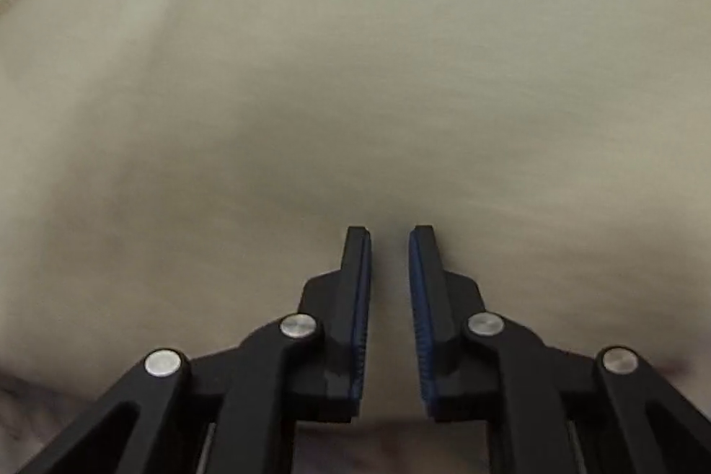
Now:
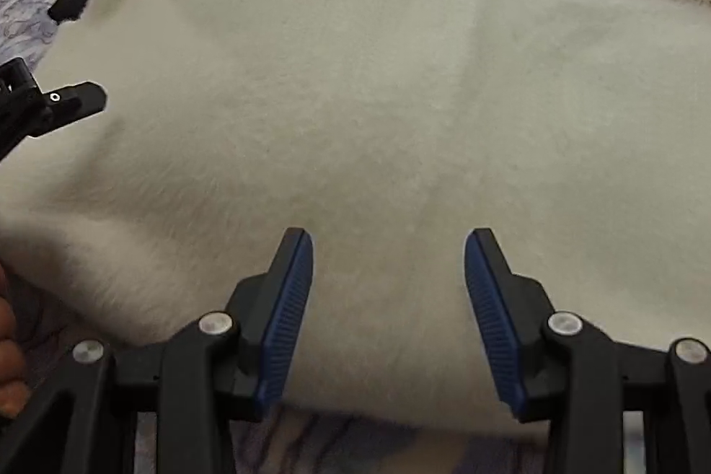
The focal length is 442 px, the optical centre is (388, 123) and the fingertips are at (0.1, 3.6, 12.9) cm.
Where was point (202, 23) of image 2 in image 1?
[19, 66]
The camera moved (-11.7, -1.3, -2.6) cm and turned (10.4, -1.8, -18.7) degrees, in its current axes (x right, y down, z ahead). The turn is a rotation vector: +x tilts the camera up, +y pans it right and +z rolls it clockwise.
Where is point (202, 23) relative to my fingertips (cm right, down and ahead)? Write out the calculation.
Same point in image 1: (19, 66)
Lens distortion: too large to triangulate
Estimated depth ≈ 27.4 cm
Right of the camera ≈ -12.5 cm
Down from the camera ≈ -6.7 cm
From the fingertips = (right, down, depth) - fingertips = (-12.5, -6.7, 27.4) - (0.1, 3.6, 12.9) = (-12.6, -10.3, 14.5) cm
Is that point where the fingertips would close? no
